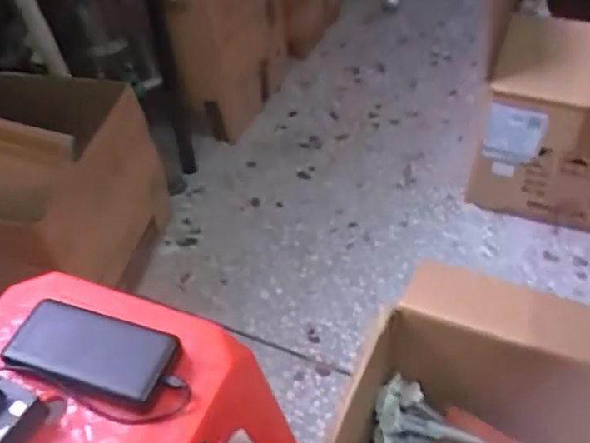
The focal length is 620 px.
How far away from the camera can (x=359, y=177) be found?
1436 mm

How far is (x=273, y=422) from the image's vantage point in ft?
2.476

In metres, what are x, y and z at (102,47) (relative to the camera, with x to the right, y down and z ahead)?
(-0.352, -0.319, 1.158)

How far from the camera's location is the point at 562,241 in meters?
1.220

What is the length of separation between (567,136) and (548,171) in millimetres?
94

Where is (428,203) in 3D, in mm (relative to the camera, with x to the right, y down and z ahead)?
(292, -39, 1350)

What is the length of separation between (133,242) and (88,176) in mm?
129

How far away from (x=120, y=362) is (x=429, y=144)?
101.3 cm

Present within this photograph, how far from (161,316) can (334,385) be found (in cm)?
52.1

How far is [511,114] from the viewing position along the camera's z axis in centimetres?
109.5

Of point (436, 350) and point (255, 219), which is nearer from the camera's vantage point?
point (436, 350)

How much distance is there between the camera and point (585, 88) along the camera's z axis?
1110 mm

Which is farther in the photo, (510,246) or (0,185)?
(510,246)

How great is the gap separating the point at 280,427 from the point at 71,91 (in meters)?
0.640

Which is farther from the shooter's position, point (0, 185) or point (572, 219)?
point (572, 219)

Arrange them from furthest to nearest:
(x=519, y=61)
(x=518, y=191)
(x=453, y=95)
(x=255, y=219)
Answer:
1. (x=453, y=95)
2. (x=255, y=219)
3. (x=518, y=191)
4. (x=519, y=61)

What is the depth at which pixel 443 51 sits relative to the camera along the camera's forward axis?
1.619 metres

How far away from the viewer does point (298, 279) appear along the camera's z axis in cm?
125.5

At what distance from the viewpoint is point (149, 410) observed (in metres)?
0.558

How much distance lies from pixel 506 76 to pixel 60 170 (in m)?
0.782

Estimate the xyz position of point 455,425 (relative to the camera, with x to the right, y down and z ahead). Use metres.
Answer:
(0.228, 0.289, 0.879)

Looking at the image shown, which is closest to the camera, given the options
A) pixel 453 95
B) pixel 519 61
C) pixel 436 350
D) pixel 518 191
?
pixel 436 350

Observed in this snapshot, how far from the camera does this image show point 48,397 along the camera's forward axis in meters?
0.573
